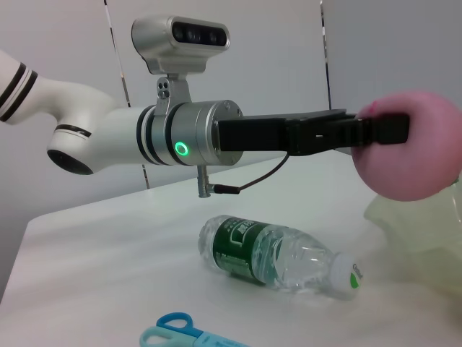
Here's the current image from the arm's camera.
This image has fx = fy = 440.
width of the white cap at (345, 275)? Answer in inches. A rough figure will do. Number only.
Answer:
1
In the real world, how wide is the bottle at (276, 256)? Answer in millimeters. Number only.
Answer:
59
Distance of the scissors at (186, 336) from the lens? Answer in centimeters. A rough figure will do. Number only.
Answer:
38
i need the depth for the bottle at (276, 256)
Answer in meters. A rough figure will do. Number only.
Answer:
0.41
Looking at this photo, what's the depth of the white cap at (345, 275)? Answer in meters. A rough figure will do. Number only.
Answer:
0.38
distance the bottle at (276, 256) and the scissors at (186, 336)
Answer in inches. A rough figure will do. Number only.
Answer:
4
